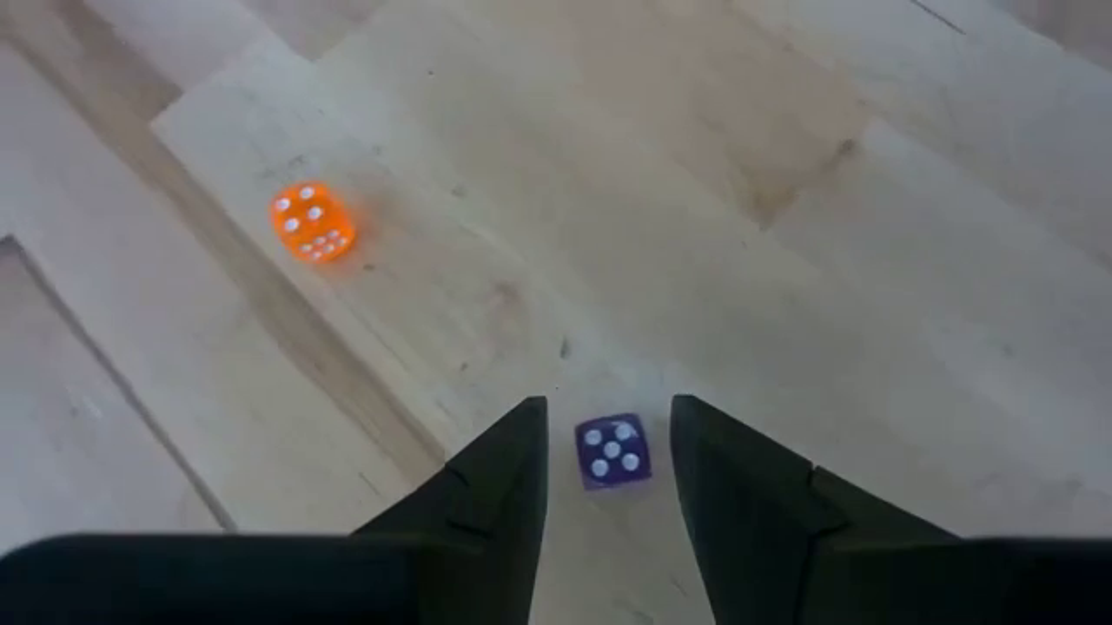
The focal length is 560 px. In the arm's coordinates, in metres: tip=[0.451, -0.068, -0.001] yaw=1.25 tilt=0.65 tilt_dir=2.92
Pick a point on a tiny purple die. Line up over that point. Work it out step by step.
Tiny purple die: pixel (612, 445)
Where the gripper would land: (612, 421)
Gap right in the picture ≈ 0.000 m
Gap up in the picture ≈ -0.005 m
Picture right, in the arm's axes = (cos(yaw), sin(yaw)) = (cos(1.25), sin(1.25)) = (0.315, 0.949)
Picture up, in the arm's axes = (-sin(yaw), cos(yaw)) = (-0.949, 0.315)
Move = gap right * picture right + gap up * picture up = 0.000 * (0.315, 0.949) + (-0.005) * (-0.949, 0.315) = (0.005, -0.002) m
New position = tip + move = (0.451, -0.068) + (0.005, -0.002) = (0.456, -0.070) m
Distance to move = sqrt(0.005^2 + (-0.002)^2) = 0.005 m
Lined up already (within 0.02 m)? 0.005 < 0.02, so yes
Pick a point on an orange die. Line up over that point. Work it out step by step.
Orange die: pixel (310, 219)
Where the gripper would land: (612, 421)
Gap right in the picture ≈ -0.069 m
Gap up in the picture ≈ 0.046 m
Picture right, in the arm's axes = (cos(yaw), sin(yaw)) = (cos(1.25), sin(1.25)) = (0.315, 0.949)
Picture up, in the arm's axes = (-sin(yaw), cos(yaw)) = (-0.949, 0.315)
Move = gap right * picture right + gap up * picture up = -0.069 * (0.315, 0.949) + 0.046 * (-0.949, 0.315) = (-0.065, -0.051) m
New position = tip + move = (0.451, -0.068) + (-0.065, -0.051) = (0.386, -0.119) m
Distance to move = sqrt((-0.065)^2 + (-0.051)^2) = 0.083 m
Lined up already (within 0.02 m)? 0.083 >= 0.02, so no
